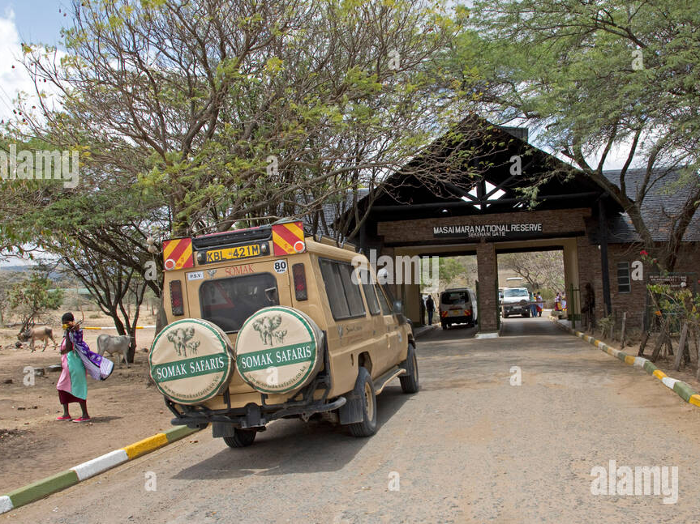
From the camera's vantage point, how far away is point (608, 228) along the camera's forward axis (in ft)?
88.9

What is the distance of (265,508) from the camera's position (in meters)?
5.68

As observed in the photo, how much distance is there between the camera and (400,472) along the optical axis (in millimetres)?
6436

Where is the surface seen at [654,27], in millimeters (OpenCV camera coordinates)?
(5782, -4460, 13192)

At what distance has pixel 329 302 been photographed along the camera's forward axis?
779cm

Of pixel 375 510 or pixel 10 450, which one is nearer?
pixel 375 510

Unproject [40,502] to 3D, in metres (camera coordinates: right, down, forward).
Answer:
(-3.02, 2.36, 6.87)

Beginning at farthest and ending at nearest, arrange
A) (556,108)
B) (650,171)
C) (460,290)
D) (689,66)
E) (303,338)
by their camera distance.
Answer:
1. (460,290)
2. (650,171)
3. (556,108)
4. (689,66)
5. (303,338)

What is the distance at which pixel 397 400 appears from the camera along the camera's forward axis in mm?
11026

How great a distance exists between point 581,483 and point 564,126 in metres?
11.5

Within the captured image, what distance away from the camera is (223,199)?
14.0 m

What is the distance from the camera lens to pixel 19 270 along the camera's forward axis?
36.3 meters

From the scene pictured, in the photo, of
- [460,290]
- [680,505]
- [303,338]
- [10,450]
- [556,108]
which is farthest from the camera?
[460,290]

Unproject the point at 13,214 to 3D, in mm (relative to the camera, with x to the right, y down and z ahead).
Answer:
(-5064, -703, 10927)

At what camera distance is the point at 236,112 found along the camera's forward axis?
16211mm

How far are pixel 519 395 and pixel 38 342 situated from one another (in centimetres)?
2626

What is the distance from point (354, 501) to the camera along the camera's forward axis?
5610mm

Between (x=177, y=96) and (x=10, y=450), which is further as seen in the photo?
(x=177, y=96)

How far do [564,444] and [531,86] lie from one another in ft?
41.7

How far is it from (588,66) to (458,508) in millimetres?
11272

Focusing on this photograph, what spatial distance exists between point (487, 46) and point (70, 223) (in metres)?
10.5

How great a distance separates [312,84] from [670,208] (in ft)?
64.5

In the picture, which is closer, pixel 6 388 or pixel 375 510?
pixel 375 510
